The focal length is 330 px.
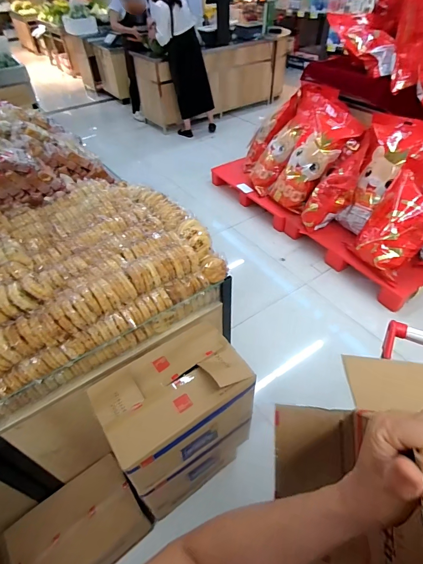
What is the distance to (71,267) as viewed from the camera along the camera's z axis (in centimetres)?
93.2

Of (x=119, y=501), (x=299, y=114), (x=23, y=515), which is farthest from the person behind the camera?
(x=299, y=114)

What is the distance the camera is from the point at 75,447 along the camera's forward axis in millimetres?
1041

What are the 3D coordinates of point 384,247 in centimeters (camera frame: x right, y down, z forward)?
(99.4, -19.7, 186.4)

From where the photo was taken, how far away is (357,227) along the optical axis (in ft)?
7.097

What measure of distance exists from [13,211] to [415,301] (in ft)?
6.977

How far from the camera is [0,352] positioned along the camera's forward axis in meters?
0.707

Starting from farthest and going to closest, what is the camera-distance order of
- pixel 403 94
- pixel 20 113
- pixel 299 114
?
pixel 299 114 → pixel 403 94 → pixel 20 113

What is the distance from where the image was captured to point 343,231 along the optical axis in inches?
86.95

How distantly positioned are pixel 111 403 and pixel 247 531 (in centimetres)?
63.3

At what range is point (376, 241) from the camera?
1.933m

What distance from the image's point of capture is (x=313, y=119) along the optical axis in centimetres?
227.2

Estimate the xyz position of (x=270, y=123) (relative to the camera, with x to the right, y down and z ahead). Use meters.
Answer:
(0.482, -1.288, 2.637)

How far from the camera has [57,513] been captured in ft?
3.403

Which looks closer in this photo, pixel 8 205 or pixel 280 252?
pixel 8 205

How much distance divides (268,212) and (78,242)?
73.36 inches

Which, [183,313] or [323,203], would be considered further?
[323,203]

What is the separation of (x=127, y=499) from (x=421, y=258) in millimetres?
1952

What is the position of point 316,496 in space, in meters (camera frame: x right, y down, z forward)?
(0.092, 0.188, 0.285)

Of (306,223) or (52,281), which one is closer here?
(52,281)

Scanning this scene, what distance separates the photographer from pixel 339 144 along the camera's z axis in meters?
2.166

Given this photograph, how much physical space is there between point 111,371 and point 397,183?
1.944 m

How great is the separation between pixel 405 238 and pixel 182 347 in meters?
1.513
